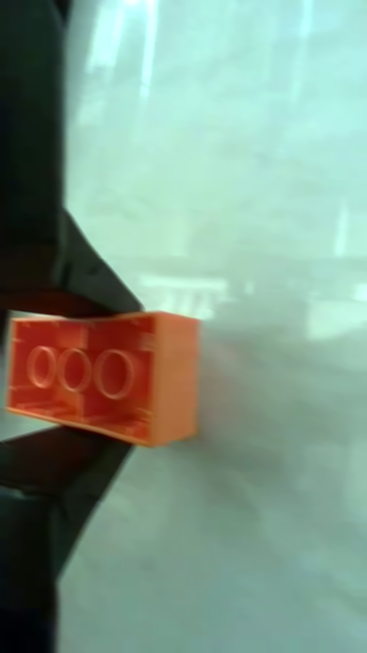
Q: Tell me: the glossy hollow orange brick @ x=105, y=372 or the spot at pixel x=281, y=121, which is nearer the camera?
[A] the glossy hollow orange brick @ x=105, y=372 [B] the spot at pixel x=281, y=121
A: [A]
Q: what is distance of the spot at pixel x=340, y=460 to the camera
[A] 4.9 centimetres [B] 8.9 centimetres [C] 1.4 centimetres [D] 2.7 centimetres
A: [B]
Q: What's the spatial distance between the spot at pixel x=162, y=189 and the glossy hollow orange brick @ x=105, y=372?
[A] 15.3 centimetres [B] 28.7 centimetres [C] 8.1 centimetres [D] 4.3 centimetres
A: [C]
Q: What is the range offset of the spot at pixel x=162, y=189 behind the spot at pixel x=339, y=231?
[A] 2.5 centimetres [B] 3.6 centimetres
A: [B]
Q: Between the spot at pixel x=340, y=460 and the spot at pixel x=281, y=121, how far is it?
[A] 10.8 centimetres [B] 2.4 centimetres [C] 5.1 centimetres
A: [A]
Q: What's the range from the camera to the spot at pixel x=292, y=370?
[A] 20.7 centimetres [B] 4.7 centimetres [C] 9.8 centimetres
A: [C]
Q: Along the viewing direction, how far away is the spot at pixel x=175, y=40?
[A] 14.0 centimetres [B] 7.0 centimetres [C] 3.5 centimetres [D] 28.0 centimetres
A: [A]
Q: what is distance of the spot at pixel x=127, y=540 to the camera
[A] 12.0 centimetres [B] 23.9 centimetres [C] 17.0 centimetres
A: [A]
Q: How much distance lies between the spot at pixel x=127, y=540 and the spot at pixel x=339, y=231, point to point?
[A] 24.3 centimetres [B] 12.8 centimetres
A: [B]
